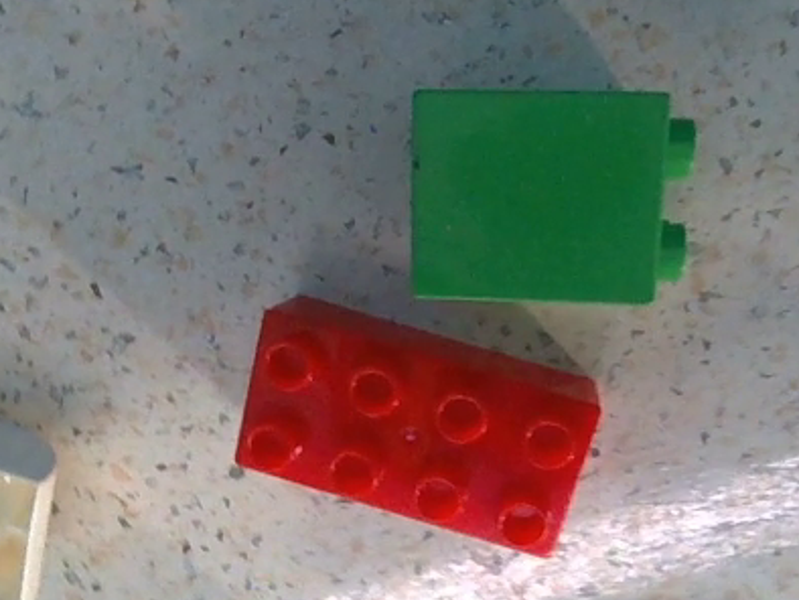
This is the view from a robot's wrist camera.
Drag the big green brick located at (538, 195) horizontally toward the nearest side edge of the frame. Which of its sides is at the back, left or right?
Left.
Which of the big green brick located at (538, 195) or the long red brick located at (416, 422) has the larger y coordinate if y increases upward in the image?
The big green brick.
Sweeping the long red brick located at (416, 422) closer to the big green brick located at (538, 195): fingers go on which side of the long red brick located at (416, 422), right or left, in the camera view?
Left.
